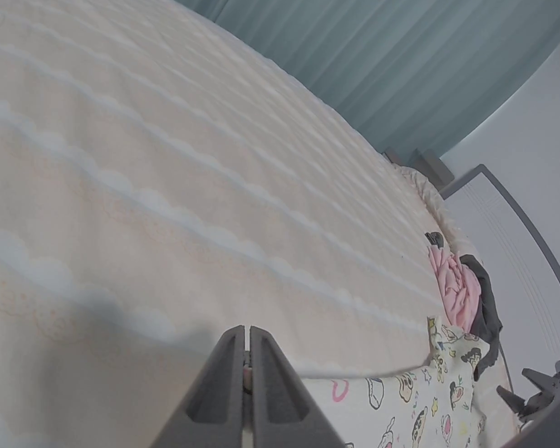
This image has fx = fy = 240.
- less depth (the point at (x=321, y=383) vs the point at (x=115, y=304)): the point at (x=115, y=304)
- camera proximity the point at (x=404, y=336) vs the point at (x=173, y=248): the point at (x=173, y=248)
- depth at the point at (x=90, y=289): 9.4 cm
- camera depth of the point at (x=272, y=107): 43.4 cm
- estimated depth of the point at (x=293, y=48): 101.2 cm
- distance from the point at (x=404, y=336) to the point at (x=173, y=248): 30.7 cm
